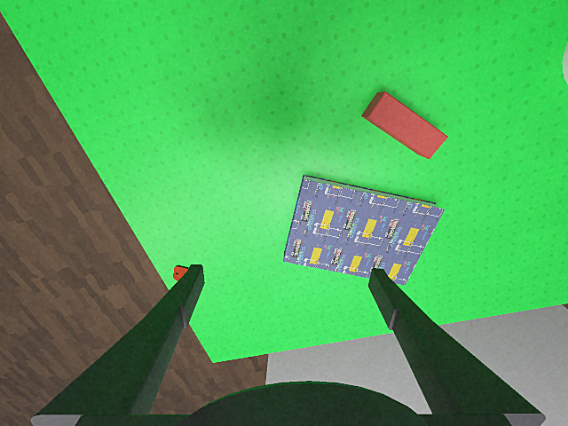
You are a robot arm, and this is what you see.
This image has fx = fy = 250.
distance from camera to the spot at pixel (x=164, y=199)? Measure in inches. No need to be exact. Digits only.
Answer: 13
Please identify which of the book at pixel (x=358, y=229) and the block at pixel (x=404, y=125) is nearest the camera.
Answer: block
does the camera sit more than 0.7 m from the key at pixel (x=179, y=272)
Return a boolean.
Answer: False
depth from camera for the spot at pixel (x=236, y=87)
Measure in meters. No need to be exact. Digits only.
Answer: 0.27
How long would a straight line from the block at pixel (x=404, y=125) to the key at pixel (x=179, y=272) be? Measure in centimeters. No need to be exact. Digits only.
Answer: 35
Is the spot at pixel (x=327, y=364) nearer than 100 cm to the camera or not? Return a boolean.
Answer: True
